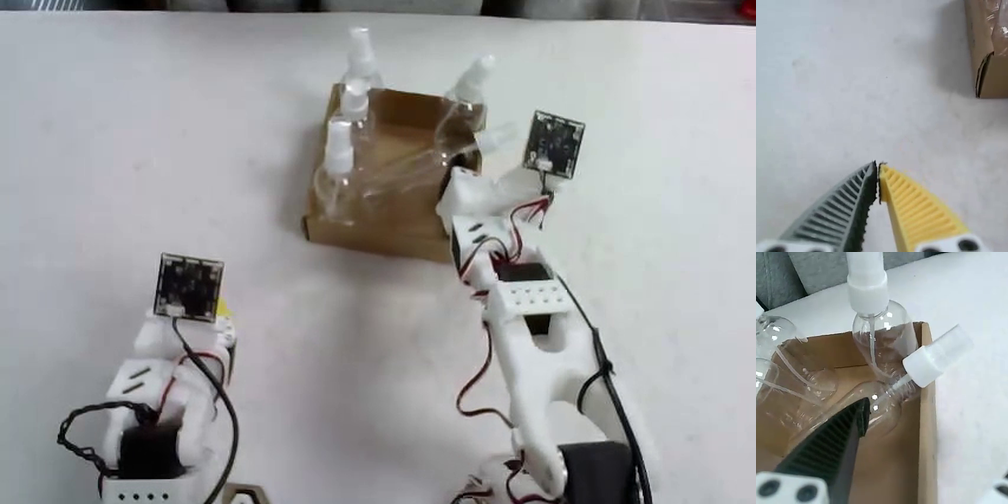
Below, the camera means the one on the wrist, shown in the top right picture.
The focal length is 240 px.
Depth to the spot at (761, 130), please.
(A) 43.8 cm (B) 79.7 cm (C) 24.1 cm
(C)
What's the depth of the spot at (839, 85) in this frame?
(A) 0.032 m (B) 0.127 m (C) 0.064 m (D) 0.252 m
(D)
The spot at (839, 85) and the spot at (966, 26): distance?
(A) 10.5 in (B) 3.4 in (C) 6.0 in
(C)
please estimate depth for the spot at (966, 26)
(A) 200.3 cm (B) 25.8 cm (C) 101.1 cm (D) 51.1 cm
(B)
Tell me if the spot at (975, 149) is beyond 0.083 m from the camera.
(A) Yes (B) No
(A)
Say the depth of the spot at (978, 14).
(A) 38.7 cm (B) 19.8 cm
(B)
